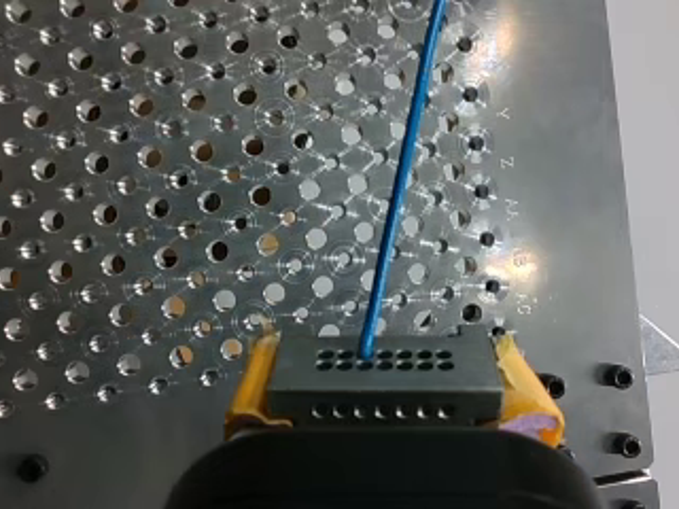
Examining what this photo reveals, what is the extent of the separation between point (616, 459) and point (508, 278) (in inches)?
3.61

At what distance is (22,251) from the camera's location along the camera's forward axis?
0.840 ft

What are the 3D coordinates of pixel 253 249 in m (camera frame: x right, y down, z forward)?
(-0.035, -0.002, 0.259)

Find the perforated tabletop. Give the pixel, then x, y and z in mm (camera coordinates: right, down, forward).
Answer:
[79,160], at (-101, -36, 255)

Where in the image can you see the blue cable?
(399, 181)

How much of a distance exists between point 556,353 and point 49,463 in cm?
21.1

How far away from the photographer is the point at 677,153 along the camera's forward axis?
0.924ft

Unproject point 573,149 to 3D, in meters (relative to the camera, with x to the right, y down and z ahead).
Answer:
(0.098, -0.044, 0.265)

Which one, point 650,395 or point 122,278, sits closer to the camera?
point 122,278

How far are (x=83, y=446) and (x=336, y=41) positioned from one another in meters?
0.190

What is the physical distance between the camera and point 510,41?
262mm

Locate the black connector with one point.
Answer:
(387, 367)

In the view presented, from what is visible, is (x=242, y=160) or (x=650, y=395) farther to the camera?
(x=650, y=395)

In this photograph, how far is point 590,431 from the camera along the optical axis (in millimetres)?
268

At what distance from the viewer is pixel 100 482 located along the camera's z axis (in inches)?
10.17

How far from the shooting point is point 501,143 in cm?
26.3

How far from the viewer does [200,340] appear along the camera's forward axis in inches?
10.19

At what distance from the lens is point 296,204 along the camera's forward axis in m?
0.259

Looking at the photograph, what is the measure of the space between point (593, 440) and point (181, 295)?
18.3 centimetres
